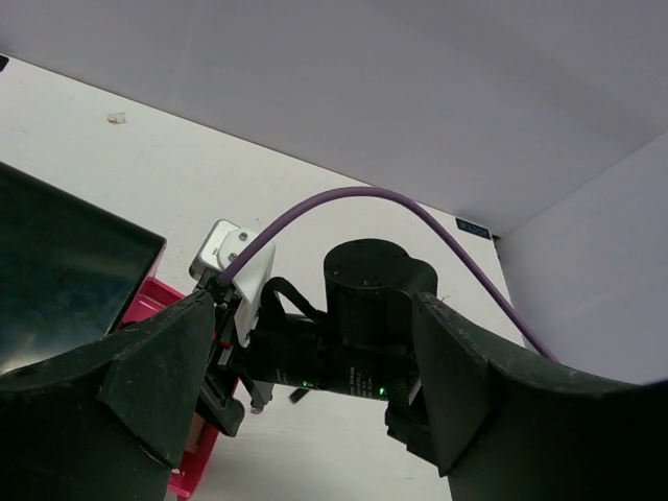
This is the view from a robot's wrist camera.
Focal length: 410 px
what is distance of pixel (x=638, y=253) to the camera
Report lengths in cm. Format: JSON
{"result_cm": 75.6}
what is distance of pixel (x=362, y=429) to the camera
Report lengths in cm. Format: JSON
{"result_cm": 57.3}
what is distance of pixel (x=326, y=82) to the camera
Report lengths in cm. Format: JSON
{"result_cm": 65.4}
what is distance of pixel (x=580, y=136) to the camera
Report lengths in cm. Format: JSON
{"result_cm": 76.9}
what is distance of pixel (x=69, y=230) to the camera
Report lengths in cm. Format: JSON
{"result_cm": 32.9}
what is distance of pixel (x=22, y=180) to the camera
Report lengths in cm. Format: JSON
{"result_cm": 33.2}
